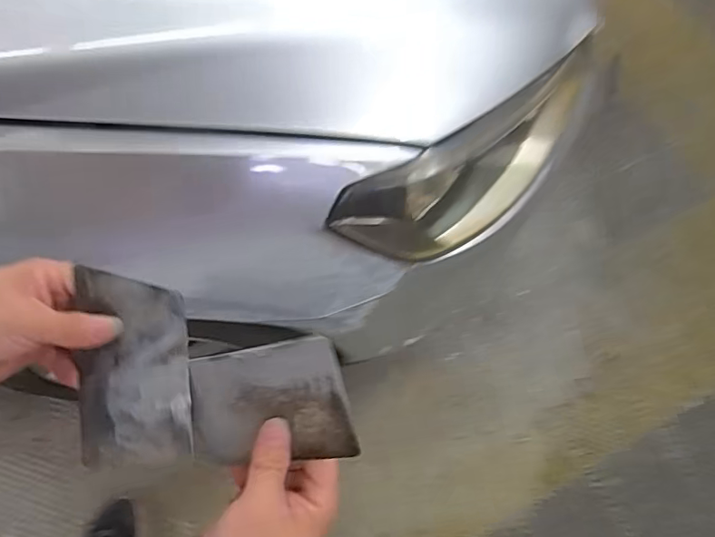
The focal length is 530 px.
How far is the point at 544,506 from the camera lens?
1.153m

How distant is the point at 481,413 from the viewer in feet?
4.024

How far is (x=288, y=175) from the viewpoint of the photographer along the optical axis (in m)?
0.554

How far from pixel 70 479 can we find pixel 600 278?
135.6 cm

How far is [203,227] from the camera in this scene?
564 mm

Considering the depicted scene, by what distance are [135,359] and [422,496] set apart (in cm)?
95.8

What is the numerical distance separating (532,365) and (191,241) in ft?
3.162

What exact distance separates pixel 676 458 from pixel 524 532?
38.3cm

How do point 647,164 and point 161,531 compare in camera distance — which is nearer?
point 161,531

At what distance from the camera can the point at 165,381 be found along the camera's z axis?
0.350 m

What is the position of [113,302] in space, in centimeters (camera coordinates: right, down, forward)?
(-16.2, 2.3, 35.3)

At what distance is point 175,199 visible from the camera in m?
0.540

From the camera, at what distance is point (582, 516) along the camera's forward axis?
113.9 centimetres

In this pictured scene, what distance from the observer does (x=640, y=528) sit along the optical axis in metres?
1.132

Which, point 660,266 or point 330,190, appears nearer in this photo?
point 330,190

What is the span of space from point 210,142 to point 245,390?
28.3 cm

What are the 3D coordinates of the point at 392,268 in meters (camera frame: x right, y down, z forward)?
(0.045, -0.001, 0.690)

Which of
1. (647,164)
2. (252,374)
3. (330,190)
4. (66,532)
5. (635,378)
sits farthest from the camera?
(647,164)

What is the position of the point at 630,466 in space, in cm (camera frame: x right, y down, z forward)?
(60.7, 44.1, 118.3)

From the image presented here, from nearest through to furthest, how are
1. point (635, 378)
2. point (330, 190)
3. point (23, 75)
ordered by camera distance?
point (23, 75), point (330, 190), point (635, 378)

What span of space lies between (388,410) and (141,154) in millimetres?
903

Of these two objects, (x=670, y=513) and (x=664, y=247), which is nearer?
(x=670, y=513)

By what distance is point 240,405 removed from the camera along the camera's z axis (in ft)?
1.106
